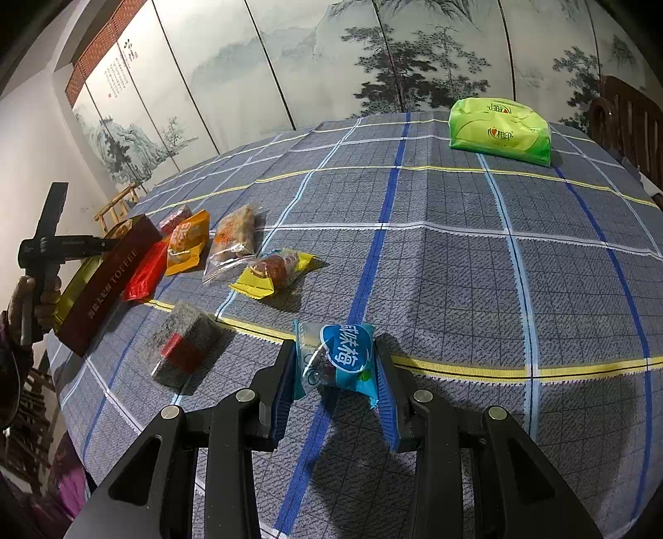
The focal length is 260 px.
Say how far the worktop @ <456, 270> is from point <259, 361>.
0.136 m.
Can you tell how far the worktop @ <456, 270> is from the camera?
0.150 m.
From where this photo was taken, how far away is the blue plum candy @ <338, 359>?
0.099 m.
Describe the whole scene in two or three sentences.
A table covered with a checked grey and blue cloth holds several small wrapped snacks, an open brown box and a green soft pack. Black gripper jaws reach in from the bottom around a blue packet, while another hand-held device is at the left. Behind the table are wooden chairs and a wall of panels painted with trees and misty mountains.
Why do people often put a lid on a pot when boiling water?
A lid keeps the heat in, so the water boils faster.
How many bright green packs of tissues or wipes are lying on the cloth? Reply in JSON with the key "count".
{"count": 1}
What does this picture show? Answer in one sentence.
A gripper is reaching toward a small blue packet on a cloth-covered table scattered with other wrapped snacks.
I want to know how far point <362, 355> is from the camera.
0.102 m.
